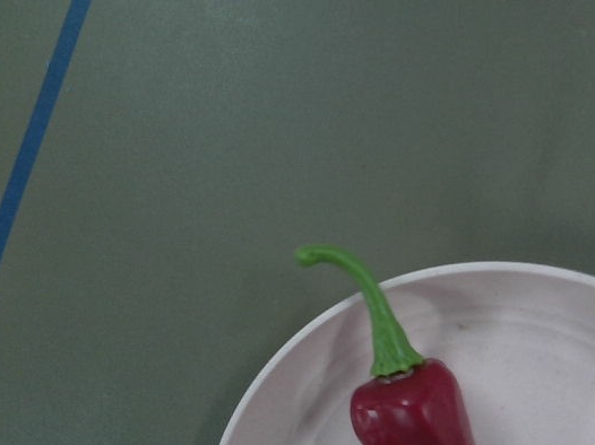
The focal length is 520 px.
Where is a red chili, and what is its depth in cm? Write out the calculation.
Location: (410, 420)
Edge pixels: (351, 408), (452, 376)
Size in pixels = sqrt((452 - 351)^2 + (408 - 376)^2) = 106 px
Actual size ≈ 3.4 cm
Distance from the camera = focal length * actual size / size in pixels = 520 * 3.4 / 106 = 16.7 cm
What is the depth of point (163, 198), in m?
0.232
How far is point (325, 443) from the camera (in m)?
0.203
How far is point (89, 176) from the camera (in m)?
0.240
